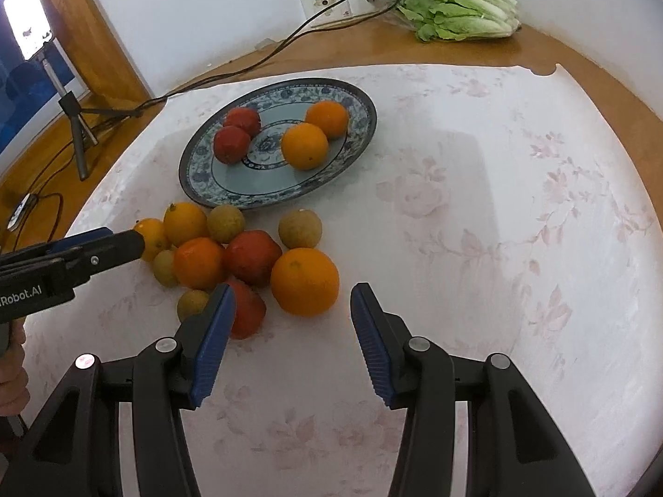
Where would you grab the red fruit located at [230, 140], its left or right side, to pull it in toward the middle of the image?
Right
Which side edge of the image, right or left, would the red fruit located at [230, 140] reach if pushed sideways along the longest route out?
Right
